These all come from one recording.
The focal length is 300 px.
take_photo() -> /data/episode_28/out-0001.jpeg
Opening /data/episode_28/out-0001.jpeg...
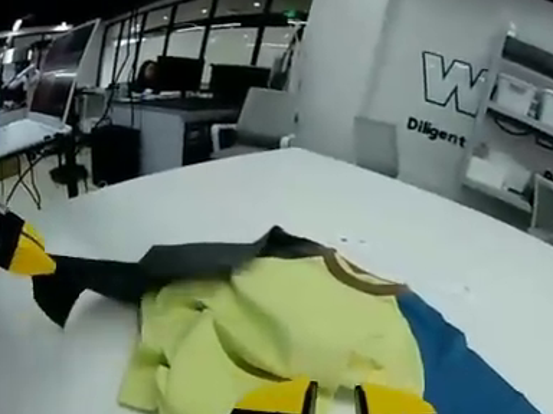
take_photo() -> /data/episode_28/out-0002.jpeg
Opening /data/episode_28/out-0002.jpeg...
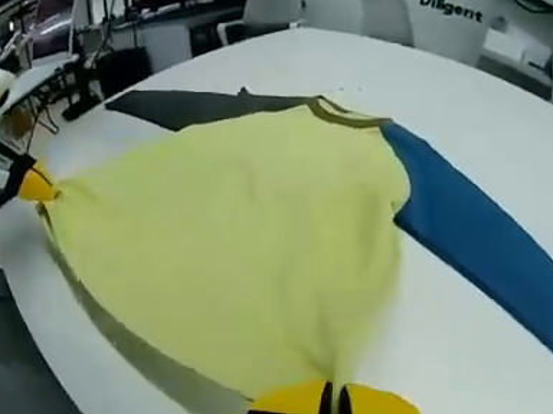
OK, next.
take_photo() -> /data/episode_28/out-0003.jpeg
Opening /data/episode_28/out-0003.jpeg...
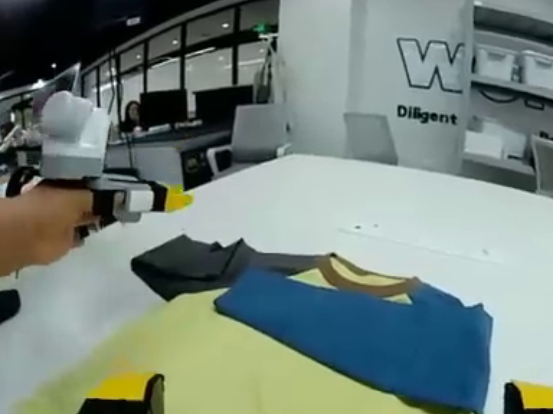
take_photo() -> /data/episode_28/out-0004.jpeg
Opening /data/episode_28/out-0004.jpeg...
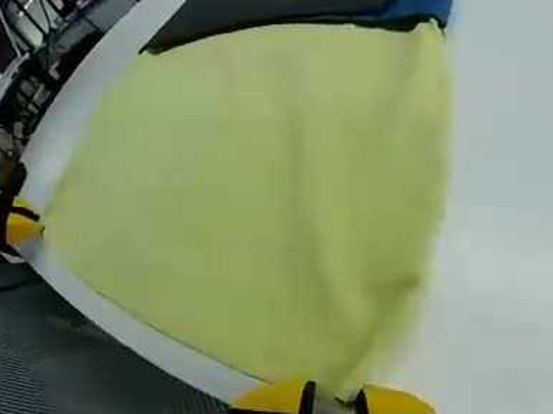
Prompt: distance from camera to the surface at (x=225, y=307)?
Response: Depth: 14 centimeters.

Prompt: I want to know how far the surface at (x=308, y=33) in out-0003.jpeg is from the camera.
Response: 231 centimeters from the camera.

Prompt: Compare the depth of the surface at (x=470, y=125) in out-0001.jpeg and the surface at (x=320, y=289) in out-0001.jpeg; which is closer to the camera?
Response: Should be the surface at (x=320, y=289) in out-0001.jpeg.

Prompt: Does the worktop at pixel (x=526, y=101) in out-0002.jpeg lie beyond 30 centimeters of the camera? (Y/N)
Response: Y

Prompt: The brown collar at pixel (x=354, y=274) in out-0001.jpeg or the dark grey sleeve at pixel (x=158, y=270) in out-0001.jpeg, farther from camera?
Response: The brown collar is further away.

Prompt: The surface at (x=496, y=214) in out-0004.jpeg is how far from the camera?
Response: I'd say 11 centimeters.

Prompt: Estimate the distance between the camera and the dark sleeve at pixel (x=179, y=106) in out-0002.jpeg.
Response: 50 centimeters, roughly.

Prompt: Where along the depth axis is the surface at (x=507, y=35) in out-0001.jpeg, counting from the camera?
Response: Maybe 129 centimeters.

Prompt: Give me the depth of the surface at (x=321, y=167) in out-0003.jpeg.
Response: Looks like 98 centimeters.

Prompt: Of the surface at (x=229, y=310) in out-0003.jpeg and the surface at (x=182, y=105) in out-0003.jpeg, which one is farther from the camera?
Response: It's the surface at (x=182, y=105) in out-0003.jpeg.

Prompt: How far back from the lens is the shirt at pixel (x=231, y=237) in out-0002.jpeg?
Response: Roughly 26 centimeters.

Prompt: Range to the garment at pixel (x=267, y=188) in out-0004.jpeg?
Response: About 16 centimeters.

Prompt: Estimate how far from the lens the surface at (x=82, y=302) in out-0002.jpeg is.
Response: The camera is 23 centimeters from the surface at (x=82, y=302) in out-0002.jpeg.

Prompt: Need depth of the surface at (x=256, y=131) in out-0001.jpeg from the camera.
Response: Approximately 227 centimeters.

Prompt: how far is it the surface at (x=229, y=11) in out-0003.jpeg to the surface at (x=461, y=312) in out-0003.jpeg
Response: Estimated: 417 centimeters.

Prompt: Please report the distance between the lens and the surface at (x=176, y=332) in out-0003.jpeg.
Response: The camera is 29 centimeters from the surface at (x=176, y=332) in out-0003.jpeg.

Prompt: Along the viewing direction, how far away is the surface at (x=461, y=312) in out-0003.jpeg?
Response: I'd estimate 26 centimeters.

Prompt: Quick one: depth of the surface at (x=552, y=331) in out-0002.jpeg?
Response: Approximately 17 centimeters.

